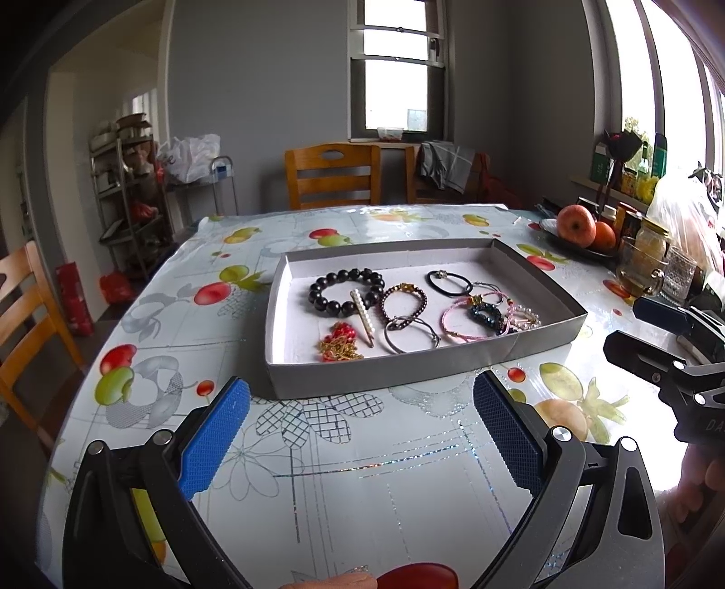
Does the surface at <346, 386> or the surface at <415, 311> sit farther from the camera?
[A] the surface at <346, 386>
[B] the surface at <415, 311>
[B] the surface at <415, 311>
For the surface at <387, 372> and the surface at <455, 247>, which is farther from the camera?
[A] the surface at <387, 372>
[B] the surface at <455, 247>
[B] the surface at <455, 247>
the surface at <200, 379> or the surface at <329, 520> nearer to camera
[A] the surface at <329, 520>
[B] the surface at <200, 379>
[A] the surface at <329, 520>
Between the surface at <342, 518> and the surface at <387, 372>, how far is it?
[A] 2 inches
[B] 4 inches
[B] 4 inches
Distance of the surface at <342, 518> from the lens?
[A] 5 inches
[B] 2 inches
[A] 5 inches
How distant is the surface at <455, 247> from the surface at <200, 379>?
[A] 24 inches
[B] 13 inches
[B] 13 inches
